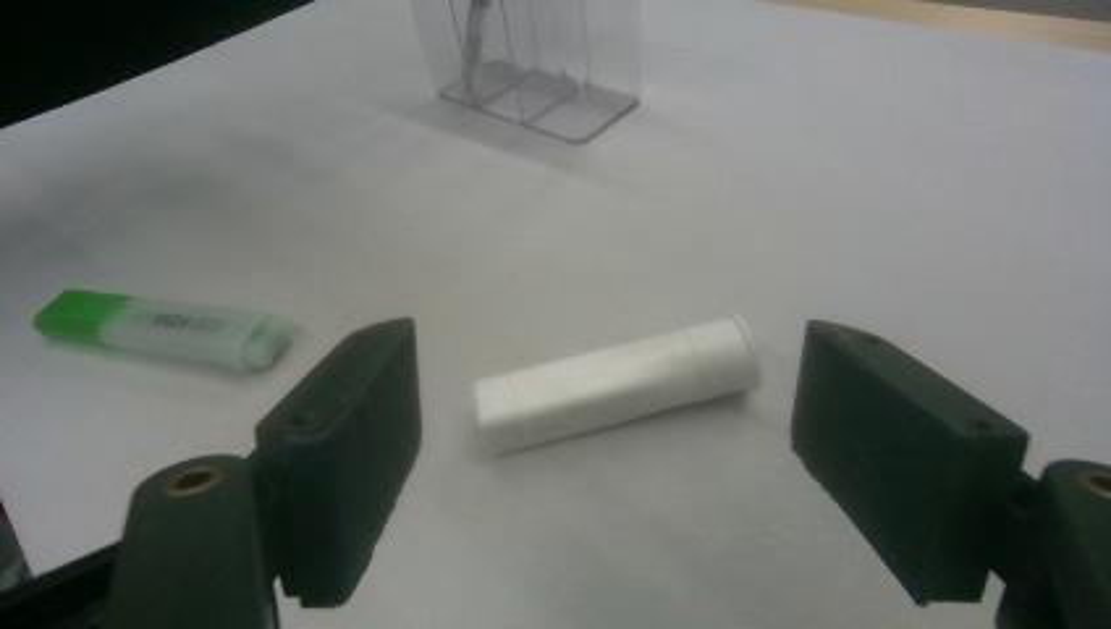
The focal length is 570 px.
Q1. Someone wants to drag the white plastic tube at column 546, row 402 to the highlighter at column 213, row 334. Do they drag it right or left in the picture?
A1. left

Q2. Is the white plastic tube at column 546, row 402 more than 40 mm in width? Answer yes or no.
A2. no

Q3. The highlighter at column 213, row 334 narrower than 40 mm? Answer yes or no.
A3. yes

